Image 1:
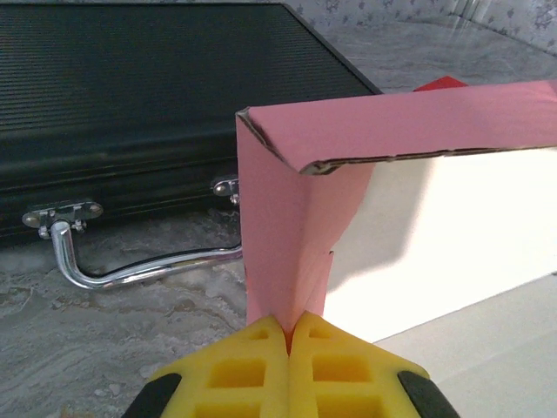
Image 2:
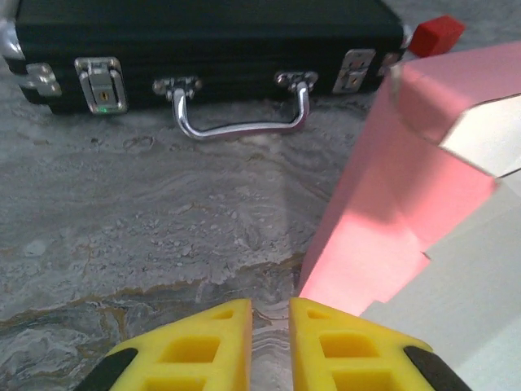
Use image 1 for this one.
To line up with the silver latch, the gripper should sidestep left.
